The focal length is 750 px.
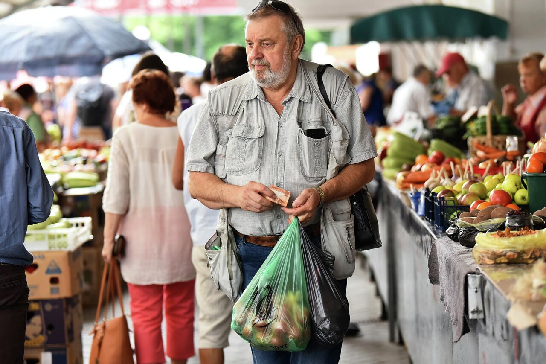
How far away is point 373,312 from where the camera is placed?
679 cm

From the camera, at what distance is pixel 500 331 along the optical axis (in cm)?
248

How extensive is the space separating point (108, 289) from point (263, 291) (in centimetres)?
188

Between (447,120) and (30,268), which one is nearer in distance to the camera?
(30,268)

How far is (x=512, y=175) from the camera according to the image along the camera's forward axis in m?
3.80

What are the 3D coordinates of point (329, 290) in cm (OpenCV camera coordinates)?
(22, 43, 296)

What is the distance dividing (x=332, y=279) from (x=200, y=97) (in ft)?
26.2

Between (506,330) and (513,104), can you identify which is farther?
(513,104)

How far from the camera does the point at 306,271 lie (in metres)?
2.99

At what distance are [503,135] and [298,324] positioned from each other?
3.54 metres

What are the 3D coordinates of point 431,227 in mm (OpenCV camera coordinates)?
(809, 232, 3809)

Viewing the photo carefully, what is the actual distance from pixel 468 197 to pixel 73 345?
8.89 ft

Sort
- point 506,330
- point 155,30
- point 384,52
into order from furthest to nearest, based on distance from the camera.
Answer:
point 155,30 → point 384,52 → point 506,330

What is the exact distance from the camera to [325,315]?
2.91 m

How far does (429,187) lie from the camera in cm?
445

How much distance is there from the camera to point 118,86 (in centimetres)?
1340

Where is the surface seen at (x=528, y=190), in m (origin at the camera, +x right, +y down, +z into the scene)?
(1.18, 0.04, 3.46)

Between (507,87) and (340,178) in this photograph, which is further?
(507,87)

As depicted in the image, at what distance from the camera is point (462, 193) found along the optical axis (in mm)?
3969

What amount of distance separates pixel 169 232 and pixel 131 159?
0.52 metres

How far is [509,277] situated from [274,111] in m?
1.19

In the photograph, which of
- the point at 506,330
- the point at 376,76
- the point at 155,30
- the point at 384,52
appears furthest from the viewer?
the point at 155,30

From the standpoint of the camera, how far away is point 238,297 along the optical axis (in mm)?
3277
